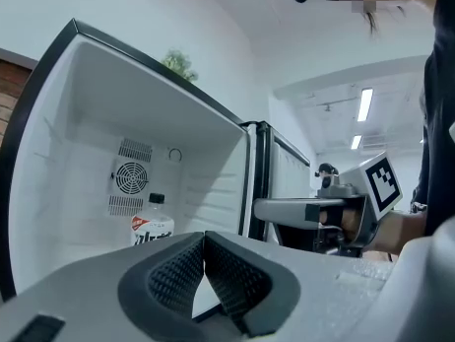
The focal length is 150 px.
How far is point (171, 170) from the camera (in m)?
0.452
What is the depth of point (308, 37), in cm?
123.1
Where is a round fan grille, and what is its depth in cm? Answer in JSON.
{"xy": [128, 178], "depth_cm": 35.1}
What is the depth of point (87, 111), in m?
0.280
